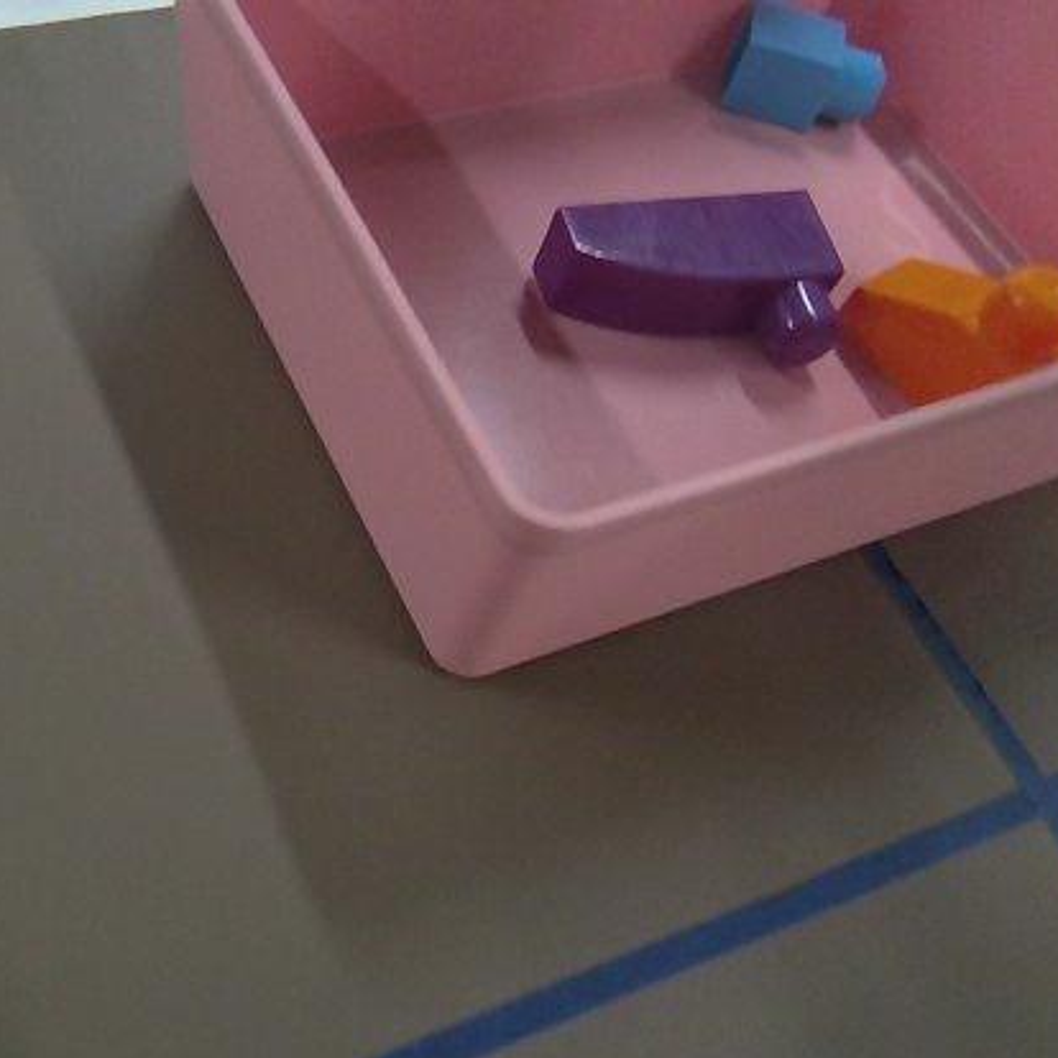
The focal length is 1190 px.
How far away from the viewer does the small blue block at (798, 75) sit in cm? Number only.
=> 46.4
What's the grasp width for the purple sloped block at (701, 267) in cm? Number only.
=> 4.5
What's your best estimate of how long the purple sloped block at (701, 267) is in cm? Number only.
=> 10.2
What is the Euclidean distance between the small blue block at (798, 75) and the purple sloped block at (701, 267) in cm? Number only.
=> 13.3
